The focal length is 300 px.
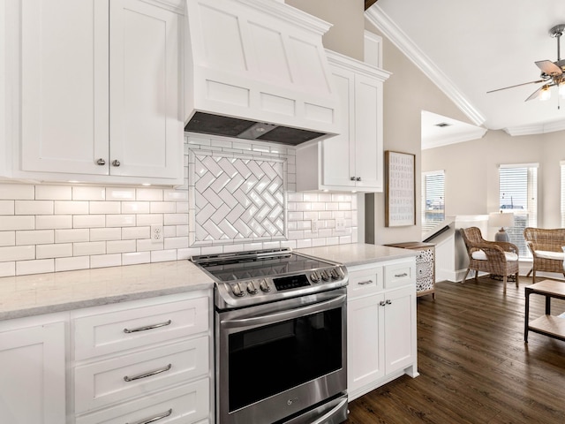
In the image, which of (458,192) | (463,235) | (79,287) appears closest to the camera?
(79,287)

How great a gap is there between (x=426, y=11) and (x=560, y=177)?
425 cm

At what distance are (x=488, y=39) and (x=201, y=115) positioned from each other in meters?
3.95

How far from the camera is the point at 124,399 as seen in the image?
1311mm

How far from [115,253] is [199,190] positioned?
0.66m

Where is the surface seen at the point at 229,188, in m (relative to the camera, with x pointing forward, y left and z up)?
(2.22, 0.39, 0.17)

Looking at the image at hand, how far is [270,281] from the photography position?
5.22 feet

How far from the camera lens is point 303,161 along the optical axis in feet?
8.05

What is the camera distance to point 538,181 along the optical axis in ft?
18.7

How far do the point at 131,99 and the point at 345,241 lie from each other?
2.10 m

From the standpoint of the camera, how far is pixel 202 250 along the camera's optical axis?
2.12 metres

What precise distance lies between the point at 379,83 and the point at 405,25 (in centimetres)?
180

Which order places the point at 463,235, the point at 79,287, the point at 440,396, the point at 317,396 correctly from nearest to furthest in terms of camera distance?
1. the point at 79,287
2. the point at 317,396
3. the point at 440,396
4. the point at 463,235

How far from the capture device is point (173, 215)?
2025 millimetres

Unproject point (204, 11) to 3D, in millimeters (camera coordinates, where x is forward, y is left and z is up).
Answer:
(1689, 442, 1132)

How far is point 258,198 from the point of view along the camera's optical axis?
2348 mm

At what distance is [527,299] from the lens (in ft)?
9.47

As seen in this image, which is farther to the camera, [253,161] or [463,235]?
[463,235]

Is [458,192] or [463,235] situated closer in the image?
[463,235]

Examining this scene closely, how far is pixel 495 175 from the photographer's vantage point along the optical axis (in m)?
5.96

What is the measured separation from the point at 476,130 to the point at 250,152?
5.36m

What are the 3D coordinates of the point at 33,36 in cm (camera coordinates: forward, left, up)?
(138, 115, 81)

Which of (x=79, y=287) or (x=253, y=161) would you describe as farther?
(x=253, y=161)
